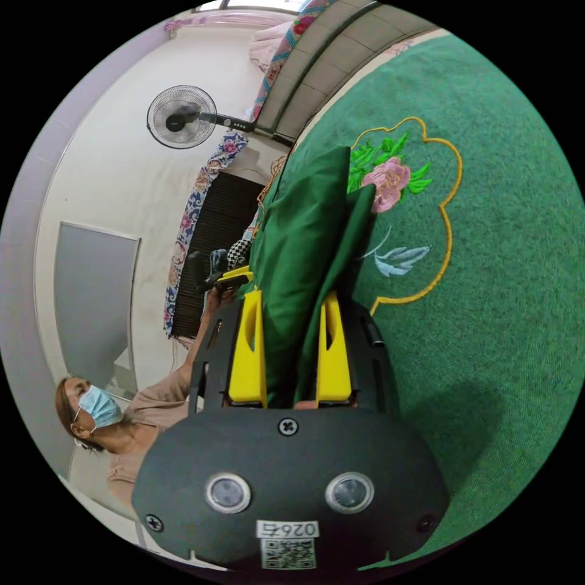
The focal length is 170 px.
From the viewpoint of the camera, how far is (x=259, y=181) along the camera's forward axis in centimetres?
124.7

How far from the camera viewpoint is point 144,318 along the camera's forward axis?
118.9 cm

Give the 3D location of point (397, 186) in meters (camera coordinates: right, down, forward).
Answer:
(0.092, -0.098, 0.120)

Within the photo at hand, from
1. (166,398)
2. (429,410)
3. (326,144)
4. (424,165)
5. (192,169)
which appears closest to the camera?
(429,410)

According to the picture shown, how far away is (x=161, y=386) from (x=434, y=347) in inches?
30.41

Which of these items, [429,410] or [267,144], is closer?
[429,410]

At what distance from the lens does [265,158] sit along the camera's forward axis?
1.248m

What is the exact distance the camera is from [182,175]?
105.5 centimetres

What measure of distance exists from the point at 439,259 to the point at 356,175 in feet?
0.519

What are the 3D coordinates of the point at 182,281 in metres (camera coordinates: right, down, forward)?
(-0.915, -0.119, 1.211)

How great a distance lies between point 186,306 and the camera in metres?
1.282

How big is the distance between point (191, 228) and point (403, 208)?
1.406 meters

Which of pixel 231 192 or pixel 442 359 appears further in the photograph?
pixel 231 192

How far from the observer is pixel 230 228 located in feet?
3.995

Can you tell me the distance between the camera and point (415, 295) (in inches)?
3.83

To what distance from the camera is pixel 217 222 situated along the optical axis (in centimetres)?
117.1

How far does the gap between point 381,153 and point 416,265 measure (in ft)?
0.483

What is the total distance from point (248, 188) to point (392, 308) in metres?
1.441

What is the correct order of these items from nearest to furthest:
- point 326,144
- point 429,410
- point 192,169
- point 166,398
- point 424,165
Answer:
point 429,410 < point 424,165 < point 326,144 < point 166,398 < point 192,169

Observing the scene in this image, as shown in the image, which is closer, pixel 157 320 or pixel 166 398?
pixel 166 398

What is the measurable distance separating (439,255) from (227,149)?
163.6 cm

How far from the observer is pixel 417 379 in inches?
3.17

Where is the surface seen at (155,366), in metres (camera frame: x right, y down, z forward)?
(-1.376, 0.692, 1.271)
